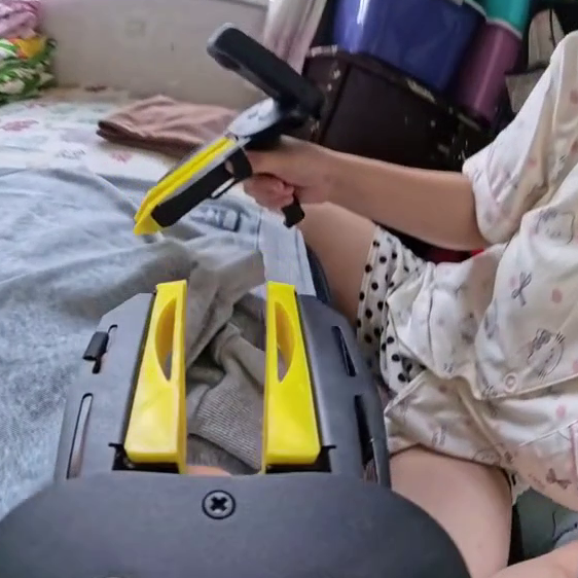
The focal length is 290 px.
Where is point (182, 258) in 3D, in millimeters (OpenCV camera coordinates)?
(-118, -34, 308)

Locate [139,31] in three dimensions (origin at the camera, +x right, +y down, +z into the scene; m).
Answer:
(-0.667, -1.300, 0.956)

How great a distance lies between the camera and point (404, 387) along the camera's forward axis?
458mm

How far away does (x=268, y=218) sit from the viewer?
500 mm

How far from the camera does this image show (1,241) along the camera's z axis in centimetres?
23.6

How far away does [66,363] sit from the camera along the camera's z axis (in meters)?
0.196

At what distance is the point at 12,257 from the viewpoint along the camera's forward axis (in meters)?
0.230

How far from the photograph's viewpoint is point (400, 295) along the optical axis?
0.534m

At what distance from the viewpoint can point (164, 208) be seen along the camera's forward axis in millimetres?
224

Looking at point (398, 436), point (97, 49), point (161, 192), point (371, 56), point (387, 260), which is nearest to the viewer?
point (161, 192)

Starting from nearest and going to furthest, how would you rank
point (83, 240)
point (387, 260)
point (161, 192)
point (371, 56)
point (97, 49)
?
point (161, 192)
point (83, 240)
point (387, 260)
point (371, 56)
point (97, 49)

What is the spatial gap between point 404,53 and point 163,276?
40.60 inches

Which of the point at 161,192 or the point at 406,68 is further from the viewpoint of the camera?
the point at 406,68

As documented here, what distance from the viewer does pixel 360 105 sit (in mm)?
817

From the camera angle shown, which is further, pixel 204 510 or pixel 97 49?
pixel 97 49

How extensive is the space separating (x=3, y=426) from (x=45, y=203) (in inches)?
13.19

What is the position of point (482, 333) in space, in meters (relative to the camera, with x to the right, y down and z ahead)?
(0.282, 0.064, 0.375)

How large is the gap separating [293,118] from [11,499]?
14.73 inches

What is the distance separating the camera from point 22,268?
22.8 centimetres

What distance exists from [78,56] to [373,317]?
1822 millimetres

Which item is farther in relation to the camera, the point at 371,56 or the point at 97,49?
the point at 97,49

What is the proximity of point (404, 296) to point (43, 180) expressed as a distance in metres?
0.683

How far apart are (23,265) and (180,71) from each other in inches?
56.34
